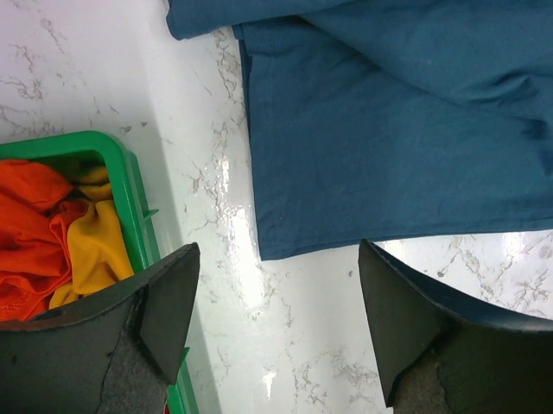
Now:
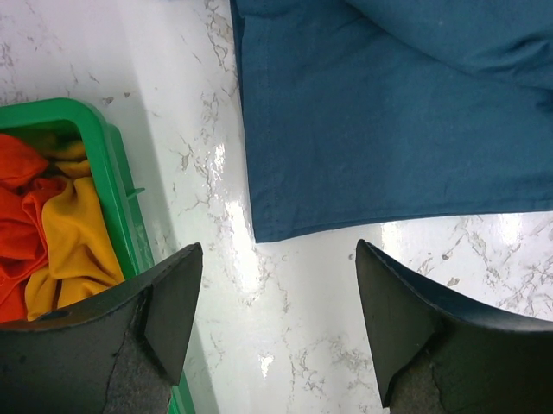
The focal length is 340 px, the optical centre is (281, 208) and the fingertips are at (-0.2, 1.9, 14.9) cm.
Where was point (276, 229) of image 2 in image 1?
[280, 247]
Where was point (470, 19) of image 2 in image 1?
[456, 58]
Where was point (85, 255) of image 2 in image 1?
[105, 272]
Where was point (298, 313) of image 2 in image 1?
[301, 327]
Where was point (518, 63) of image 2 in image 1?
[501, 95]
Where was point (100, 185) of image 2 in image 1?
[120, 206]
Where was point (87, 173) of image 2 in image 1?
[108, 196]
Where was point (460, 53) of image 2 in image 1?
[448, 86]
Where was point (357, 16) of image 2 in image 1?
[354, 54]
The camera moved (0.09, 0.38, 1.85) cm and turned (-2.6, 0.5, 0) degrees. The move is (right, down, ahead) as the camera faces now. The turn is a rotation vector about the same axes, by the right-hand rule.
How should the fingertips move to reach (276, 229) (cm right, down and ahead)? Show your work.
Same point in image 1: (280, 247)
Lens distortion: small
Without the rotation = (280, 247) rotated by (2.6, -0.5, 0) degrees = (277, 231)
Shift in y = 231 - 229 = 2 px, too small to triangulate
Depth by eye ≈ 26.3 cm
Right of the camera = (x - centre x) * depth / focal length = (276 - 281) * 26.3 / 340 = -0.4 cm
Down from the camera = (y - centre y) * depth / focal length = (229 - 208) * 26.3 / 340 = 1.6 cm
Offset = (right, down, depth) - fingertips = (-0.4, 1.6, 26.3) - (-0.2, 1.9, 14.9) = (-0.2, -0.3, 11.4) cm
Between the fingers? no
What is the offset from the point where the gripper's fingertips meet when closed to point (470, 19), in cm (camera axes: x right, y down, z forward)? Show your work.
Same point in image 1: (456, 58)
Lens distortion: small
Without the rotation = (456, 58) rotated by (2.6, -0.5, 0) degrees = (456, 40)
Shift in y = 40 - 19 = 21 px
Pixels from centre = 40 - 208 = -168 px
Depth = (focal length * move down - pixels from centre * move ahead) / shift = (340 * 0.38 - (-168) * 1.85) / 21 = (129.2 - (-310.8)) / 21 = 440 / 21 = 21.0 cm
Right of the camera ≈ 11.9 cm
Down from the camera ≈ -11.9 cm
Offset = (right, down, depth) - fingertips = (11.9, -11.9, 21.0) - (-0.2, 1.9, 14.9) = (12.1, -13.8, 6.1) cm
Between the fingers? no
